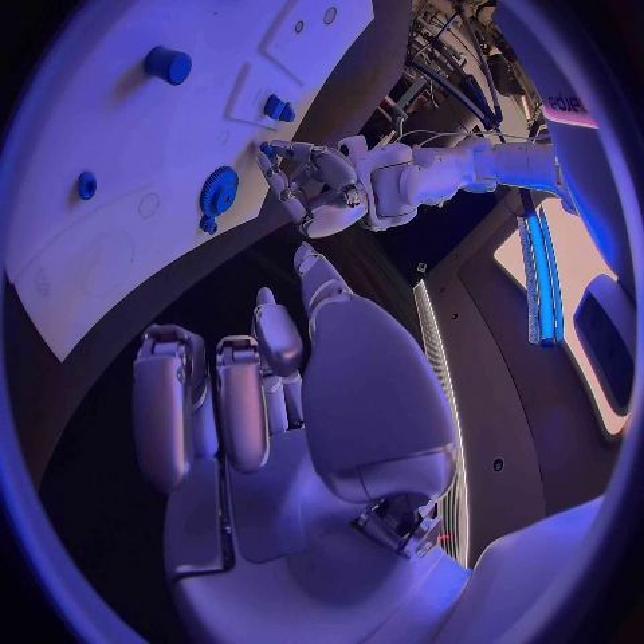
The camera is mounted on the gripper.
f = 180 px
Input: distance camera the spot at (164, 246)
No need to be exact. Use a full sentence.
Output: The distance between the lens and the spot at (164, 246) is 17 centimeters.
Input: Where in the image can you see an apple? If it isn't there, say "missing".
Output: missing
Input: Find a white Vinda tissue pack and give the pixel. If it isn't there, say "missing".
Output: missing
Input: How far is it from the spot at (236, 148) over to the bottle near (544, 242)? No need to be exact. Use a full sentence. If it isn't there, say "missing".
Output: missing
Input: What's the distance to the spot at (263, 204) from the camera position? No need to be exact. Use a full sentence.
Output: Measured from the camera, the spot at (263, 204) is 37 centimeters away.
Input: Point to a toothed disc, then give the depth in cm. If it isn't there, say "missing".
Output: (220, 188), 19 centimeters
